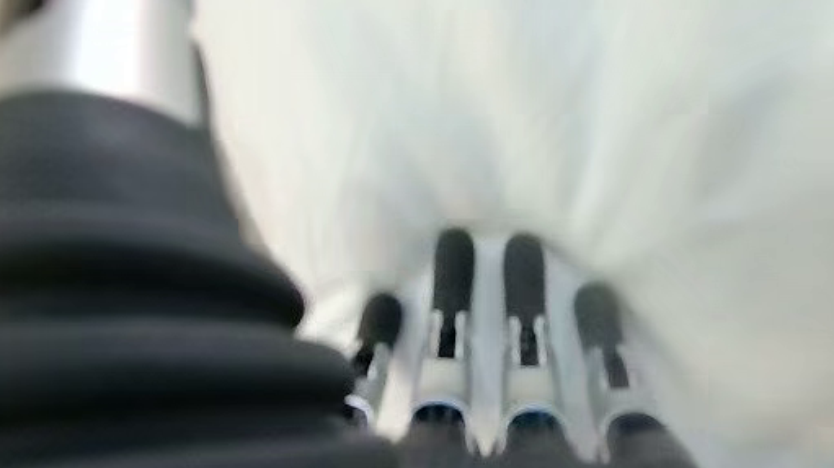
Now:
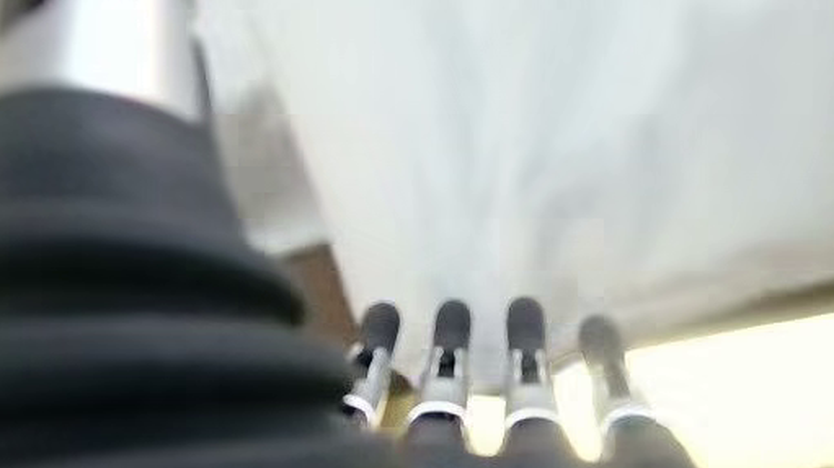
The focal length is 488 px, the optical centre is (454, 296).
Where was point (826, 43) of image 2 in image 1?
out of view
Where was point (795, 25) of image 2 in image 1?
out of view
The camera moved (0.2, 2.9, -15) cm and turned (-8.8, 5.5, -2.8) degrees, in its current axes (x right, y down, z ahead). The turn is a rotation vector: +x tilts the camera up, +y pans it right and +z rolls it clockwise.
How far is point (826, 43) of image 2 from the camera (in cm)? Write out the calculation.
Match in image 1: out of view, so can't triangulate
Depth by eye ≈ 19.7 cm
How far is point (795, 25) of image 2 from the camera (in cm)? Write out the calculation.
Match in image 1: out of view, so can't triangulate
Depth by eye ≈ 19.7 cm
